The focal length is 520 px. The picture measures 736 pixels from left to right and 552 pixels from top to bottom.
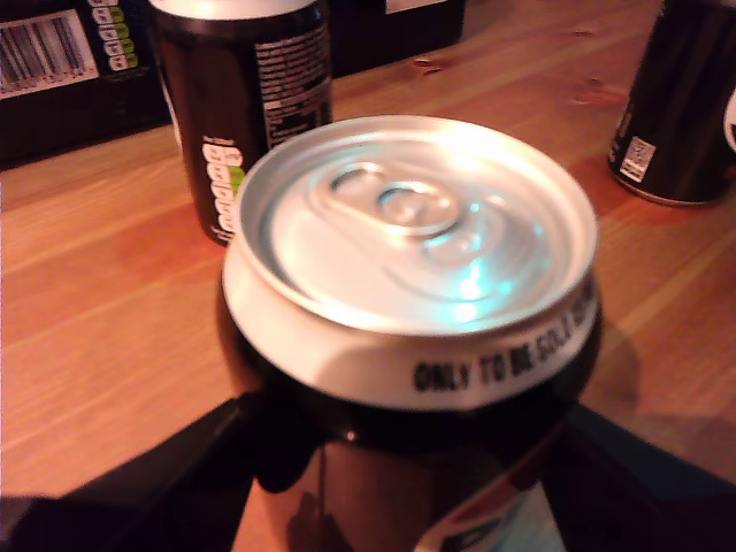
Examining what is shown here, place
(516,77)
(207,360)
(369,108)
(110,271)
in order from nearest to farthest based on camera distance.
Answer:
(207,360), (110,271), (369,108), (516,77)

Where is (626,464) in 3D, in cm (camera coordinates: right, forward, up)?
(4.2, 8.7, -3.0)

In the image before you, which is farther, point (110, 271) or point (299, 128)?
point (110, 271)

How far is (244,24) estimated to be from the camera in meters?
0.169

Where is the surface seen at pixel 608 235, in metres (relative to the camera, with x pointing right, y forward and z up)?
(0.115, 0.259, 0.023)

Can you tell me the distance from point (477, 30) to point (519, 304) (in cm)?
47.0

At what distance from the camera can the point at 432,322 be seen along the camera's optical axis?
0.197ft

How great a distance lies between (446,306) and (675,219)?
0.841 feet

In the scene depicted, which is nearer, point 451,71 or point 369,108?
point 369,108

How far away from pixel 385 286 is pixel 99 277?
20.6 centimetres

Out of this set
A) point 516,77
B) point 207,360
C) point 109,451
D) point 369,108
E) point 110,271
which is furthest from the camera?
point 516,77

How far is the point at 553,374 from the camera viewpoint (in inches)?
2.60

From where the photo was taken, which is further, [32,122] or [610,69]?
[610,69]

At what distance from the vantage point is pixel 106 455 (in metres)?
0.169

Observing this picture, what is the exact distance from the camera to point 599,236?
258 millimetres

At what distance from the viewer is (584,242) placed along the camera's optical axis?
7.1 centimetres

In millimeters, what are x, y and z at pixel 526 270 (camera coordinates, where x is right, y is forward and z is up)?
(19, 67, 2)

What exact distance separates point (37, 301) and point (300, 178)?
0.619 feet

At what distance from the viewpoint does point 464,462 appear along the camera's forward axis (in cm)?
6.6

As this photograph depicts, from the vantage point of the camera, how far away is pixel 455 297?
6.3 centimetres

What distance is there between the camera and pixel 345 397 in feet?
0.204

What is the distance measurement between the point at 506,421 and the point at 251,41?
0.510 feet

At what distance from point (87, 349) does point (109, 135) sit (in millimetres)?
164
